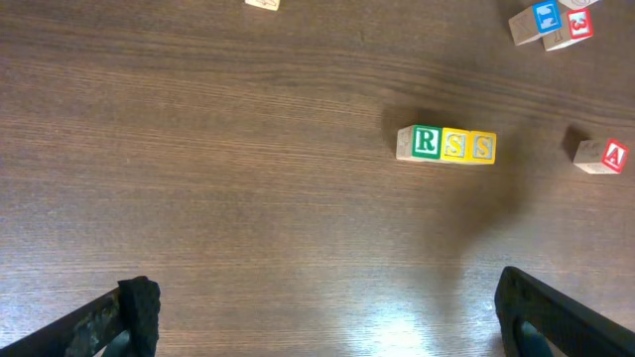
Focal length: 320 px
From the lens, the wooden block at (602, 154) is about 34.9 centimeters away.
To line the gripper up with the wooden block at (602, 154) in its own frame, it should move 31.2 centimeters to the right and 5.7 centimeters down.
